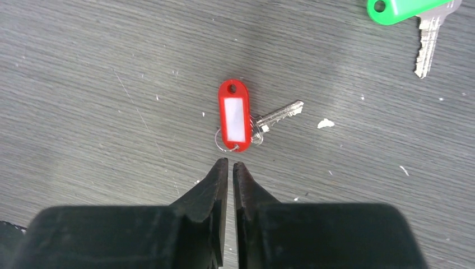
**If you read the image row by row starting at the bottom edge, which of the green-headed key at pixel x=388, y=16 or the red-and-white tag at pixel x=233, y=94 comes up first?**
The red-and-white tag

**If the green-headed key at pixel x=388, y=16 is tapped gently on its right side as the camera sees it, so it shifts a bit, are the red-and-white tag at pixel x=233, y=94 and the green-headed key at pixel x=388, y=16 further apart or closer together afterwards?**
Closer together

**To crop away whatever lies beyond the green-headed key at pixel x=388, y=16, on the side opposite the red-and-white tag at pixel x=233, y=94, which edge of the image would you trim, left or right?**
Right

